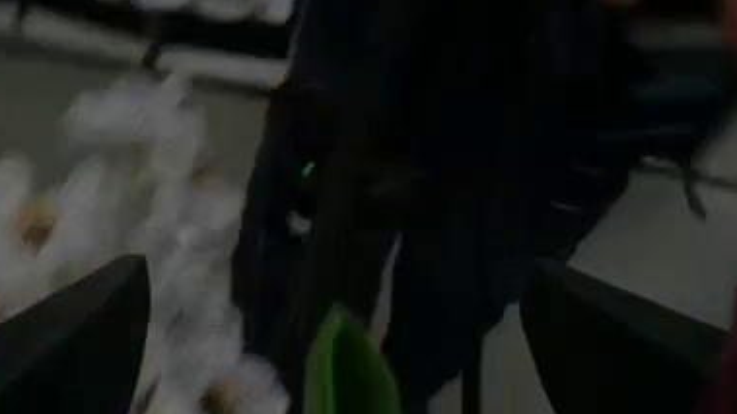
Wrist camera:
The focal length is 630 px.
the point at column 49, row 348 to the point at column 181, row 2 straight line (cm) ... 224
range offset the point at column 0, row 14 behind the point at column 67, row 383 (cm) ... 205
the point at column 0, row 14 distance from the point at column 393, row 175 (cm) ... 246
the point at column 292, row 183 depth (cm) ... 50
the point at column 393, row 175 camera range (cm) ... 18
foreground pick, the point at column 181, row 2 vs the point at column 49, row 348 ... point at column 49, row 348
